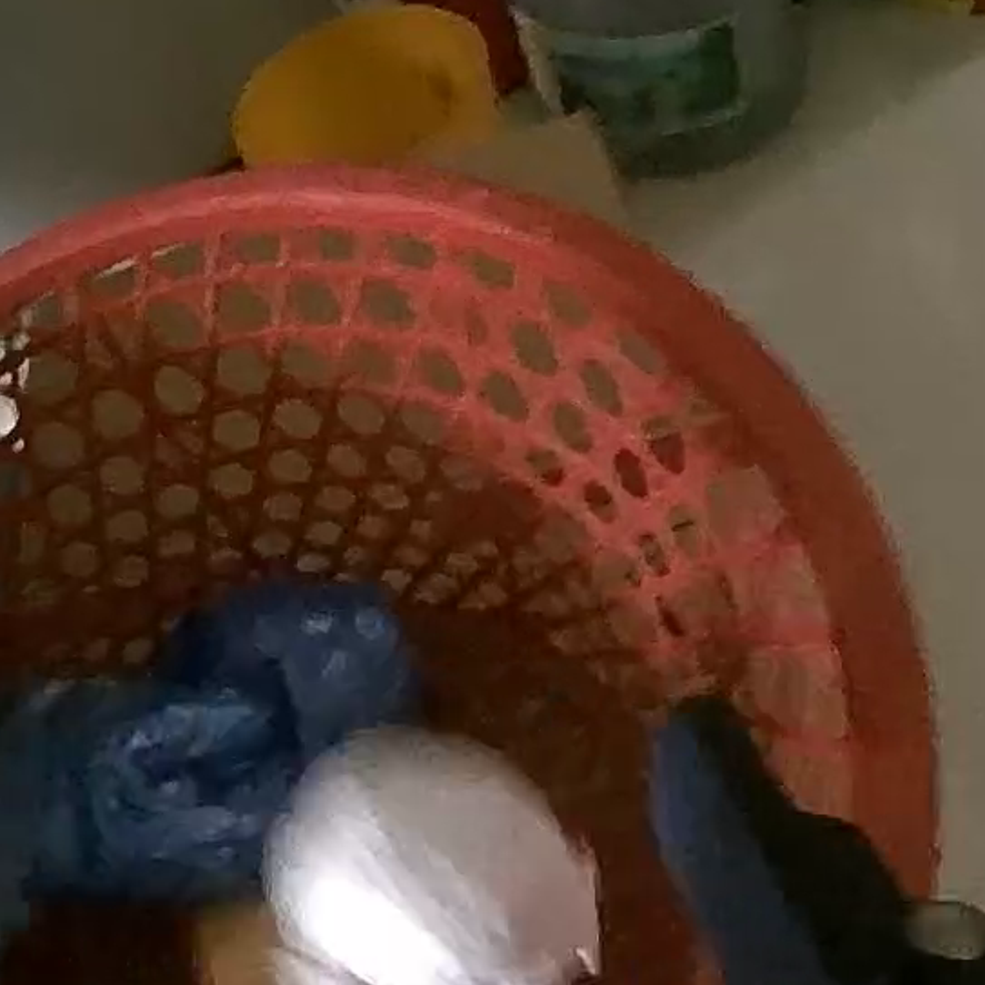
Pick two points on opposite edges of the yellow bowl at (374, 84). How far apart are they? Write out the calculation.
Physical size ≈ 18.8 cm
Edges: (235, 113), (488, 62)
Apparent size = √((488 − 235)² + (113 − 62)²) = 258 px
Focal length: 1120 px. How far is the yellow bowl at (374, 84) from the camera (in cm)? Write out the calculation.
Distance from the camera = focal length × physical size / apparent size = 1120 × 18.8 / 258 = 81.6 cm
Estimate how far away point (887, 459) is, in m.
0.705
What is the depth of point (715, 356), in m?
0.170
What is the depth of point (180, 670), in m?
0.254
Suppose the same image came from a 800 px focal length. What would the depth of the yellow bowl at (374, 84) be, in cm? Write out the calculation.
Distance from the camera = focal length × physical size / apparent size = 800 × 18.8 / 258 = 58.3 cm
